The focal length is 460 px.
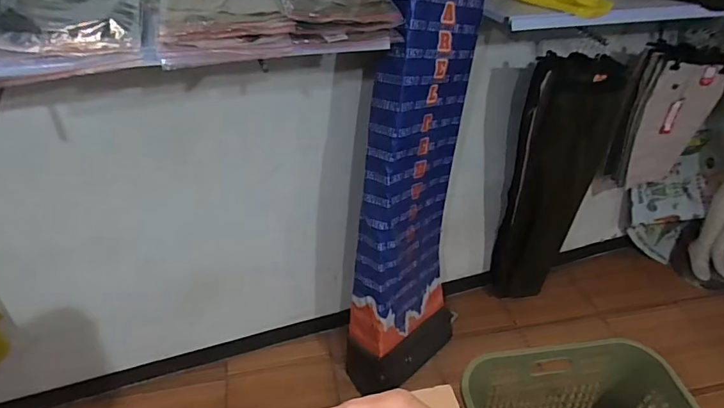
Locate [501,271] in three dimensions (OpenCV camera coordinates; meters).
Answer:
(0.602, 0.292, 1.967)

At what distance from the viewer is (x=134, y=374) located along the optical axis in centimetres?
164.9

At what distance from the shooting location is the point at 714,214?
207.5cm

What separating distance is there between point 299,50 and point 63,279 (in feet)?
3.424

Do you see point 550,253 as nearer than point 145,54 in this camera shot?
No

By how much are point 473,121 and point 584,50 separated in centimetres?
44.7

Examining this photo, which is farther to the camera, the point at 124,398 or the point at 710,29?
the point at 710,29

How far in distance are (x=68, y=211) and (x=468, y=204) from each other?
1.416m

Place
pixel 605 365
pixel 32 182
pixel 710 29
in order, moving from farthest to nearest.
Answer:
pixel 710 29
pixel 32 182
pixel 605 365

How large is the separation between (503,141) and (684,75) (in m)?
0.650

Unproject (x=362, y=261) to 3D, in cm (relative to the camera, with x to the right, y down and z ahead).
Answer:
(0.1, 19.1, 151.8)

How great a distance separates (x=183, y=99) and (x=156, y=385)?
3.372ft

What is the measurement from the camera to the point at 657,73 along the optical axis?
1616mm

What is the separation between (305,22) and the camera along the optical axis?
3.530 ft

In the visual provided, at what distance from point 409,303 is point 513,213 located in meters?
0.567

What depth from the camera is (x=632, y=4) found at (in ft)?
5.569

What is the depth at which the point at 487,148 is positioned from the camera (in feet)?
5.904

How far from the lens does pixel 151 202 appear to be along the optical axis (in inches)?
58.59

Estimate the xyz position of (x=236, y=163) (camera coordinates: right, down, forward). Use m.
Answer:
(-0.421, -0.138, 1.546)

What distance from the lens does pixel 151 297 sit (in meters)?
1.586

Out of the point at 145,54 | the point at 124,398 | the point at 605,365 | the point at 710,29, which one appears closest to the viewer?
the point at 605,365

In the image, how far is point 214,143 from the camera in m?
1.483

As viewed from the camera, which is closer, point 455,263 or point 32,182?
point 32,182
